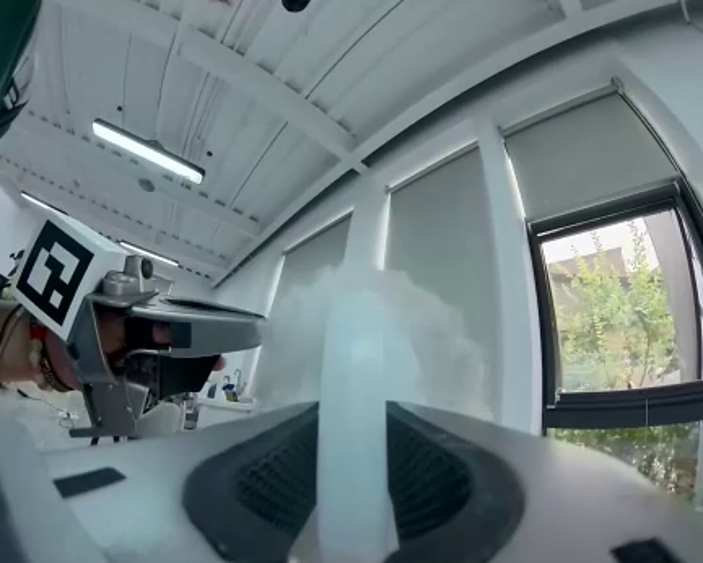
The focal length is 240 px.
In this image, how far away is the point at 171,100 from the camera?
143.3 cm

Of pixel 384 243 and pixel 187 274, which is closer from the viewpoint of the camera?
pixel 384 243

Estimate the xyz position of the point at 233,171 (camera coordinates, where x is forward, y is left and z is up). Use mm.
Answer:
(2212, 1190, 1095)

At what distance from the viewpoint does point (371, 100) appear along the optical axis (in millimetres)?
1433

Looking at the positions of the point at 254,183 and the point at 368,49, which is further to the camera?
the point at 254,183

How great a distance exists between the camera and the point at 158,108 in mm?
1496

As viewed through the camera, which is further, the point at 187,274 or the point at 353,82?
the point at 187,274

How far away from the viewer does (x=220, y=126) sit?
67.12 inches

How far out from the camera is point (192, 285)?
5181 mm

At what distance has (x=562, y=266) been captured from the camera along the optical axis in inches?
35.10

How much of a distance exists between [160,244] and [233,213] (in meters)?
1.990

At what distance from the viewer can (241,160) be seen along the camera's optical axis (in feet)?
6.762

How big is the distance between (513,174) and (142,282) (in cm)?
139.9

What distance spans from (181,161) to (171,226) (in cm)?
221.9

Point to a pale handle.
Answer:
(357,423)

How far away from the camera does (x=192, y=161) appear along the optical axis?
2.091 metres

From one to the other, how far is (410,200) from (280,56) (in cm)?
128.6

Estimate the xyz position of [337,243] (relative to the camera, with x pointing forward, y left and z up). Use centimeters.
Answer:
(210.6, 12.1, 33.1)
